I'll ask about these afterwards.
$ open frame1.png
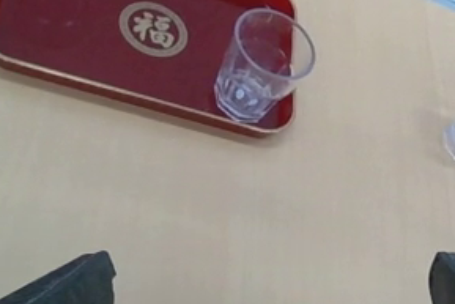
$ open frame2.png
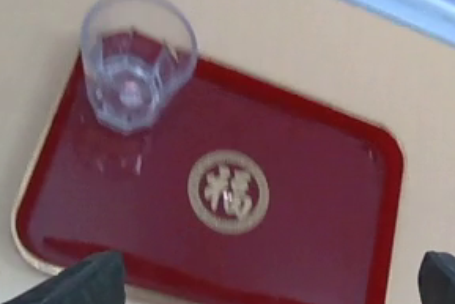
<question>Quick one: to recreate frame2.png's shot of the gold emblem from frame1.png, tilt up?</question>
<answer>yes</answer>
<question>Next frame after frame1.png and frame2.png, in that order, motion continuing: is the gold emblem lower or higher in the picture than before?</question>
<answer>lower</answer>
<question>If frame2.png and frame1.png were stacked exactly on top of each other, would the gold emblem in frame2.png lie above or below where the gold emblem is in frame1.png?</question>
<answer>below</answer>
